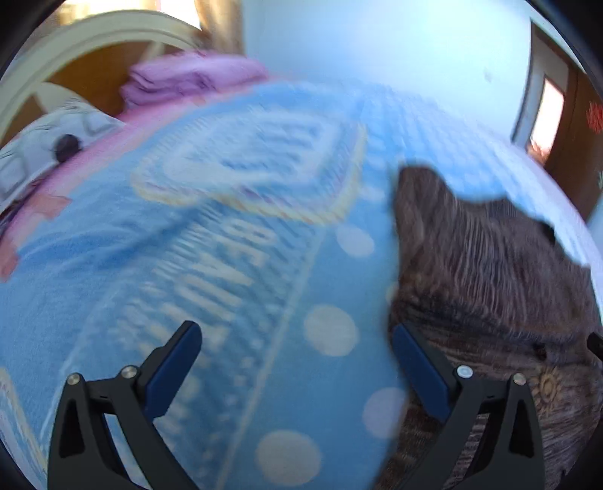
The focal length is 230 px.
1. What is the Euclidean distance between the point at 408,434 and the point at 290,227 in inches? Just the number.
6.3
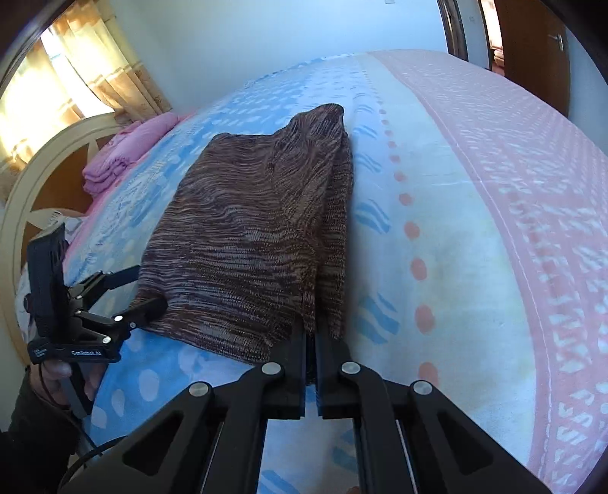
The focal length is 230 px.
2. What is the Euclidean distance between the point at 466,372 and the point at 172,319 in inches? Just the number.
7.9
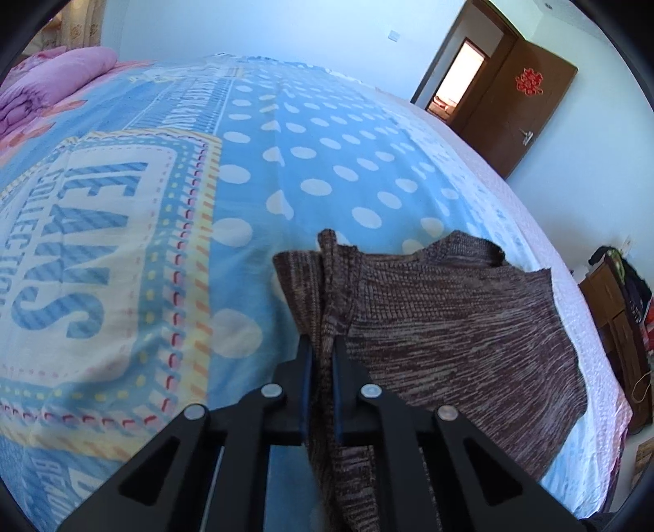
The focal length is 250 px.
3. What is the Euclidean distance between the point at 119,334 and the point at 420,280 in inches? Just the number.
8.3
